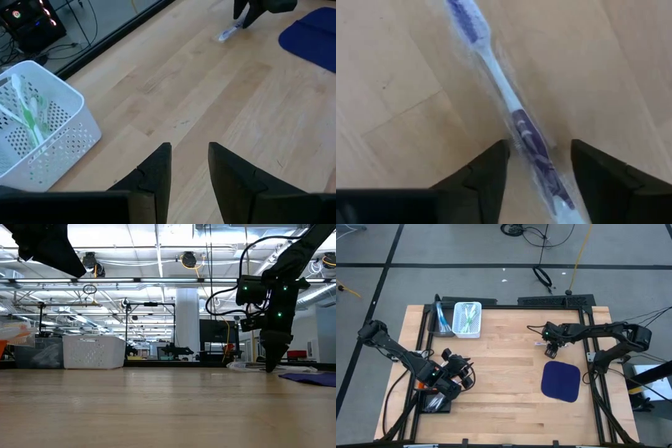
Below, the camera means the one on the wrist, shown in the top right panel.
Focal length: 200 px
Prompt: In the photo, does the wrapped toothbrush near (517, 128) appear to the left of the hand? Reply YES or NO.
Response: YES

